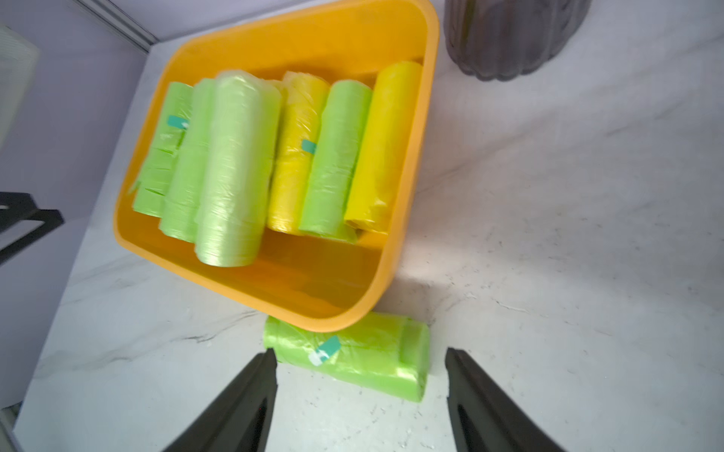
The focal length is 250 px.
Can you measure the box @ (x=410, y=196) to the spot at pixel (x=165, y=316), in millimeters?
around 359 millimetres

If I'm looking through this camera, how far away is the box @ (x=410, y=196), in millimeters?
around 161 millimetres

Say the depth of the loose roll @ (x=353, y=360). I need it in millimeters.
around 171 millimetres

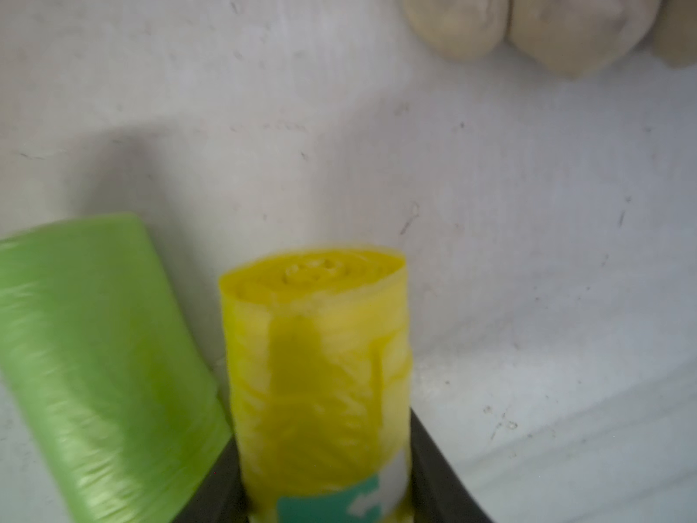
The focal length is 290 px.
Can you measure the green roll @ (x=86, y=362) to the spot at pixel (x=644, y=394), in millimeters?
around 199 millimetres

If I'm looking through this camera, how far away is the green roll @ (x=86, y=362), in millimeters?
around 82 millimetres

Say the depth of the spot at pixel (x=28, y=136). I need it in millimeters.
around 107 millimetres

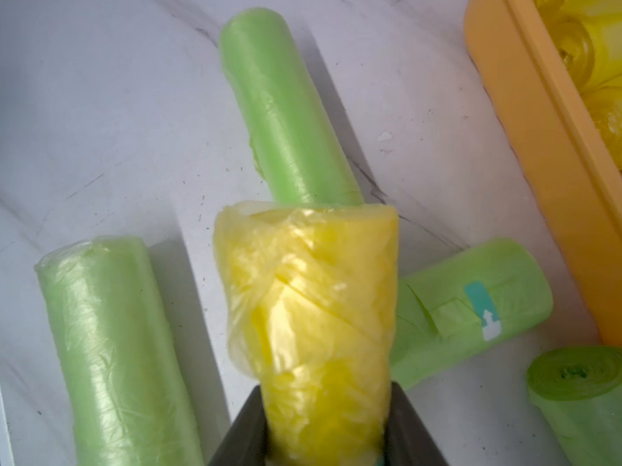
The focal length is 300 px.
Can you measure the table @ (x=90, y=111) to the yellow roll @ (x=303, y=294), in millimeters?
around 234 millimetres

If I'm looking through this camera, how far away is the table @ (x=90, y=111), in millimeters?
around 220 millimetres

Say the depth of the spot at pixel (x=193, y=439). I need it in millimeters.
around 163 millimetres

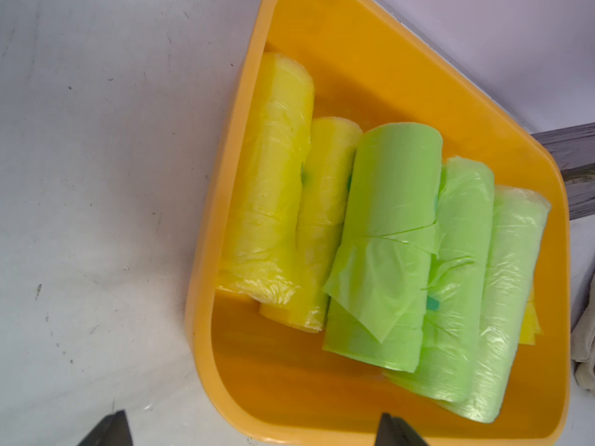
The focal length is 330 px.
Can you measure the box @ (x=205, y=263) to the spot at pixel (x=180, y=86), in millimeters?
around 132 millimetres

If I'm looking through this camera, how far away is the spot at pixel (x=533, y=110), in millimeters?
around 524 millimetres

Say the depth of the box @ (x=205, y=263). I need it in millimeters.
around 141 millimetres

